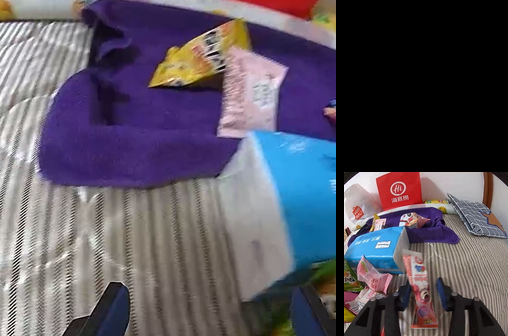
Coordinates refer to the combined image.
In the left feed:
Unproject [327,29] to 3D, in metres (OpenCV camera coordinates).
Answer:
(0.216, -0.205, 0.386)

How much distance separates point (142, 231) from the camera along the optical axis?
187 mm

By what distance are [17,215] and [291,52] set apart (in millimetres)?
348

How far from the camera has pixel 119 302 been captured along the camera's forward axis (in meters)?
0.103

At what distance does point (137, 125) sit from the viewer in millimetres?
236

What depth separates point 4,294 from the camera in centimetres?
14.5

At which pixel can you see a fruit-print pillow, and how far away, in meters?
(5,5), 0.286 meters

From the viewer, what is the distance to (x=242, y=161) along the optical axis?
0.185m

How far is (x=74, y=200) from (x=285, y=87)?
0.247 meters

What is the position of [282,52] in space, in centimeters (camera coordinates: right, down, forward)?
(13.6, -14.6, 36.0)

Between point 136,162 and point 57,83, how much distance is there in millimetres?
126

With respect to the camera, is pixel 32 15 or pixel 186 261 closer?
pixel 186 261

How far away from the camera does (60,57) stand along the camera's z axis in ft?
0.931

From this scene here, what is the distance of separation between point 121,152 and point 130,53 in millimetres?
150

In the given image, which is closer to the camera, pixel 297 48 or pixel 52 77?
pixel 52 77

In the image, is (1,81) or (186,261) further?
(1,81)

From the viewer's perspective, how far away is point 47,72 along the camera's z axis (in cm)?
26.7

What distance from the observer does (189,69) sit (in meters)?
0.262
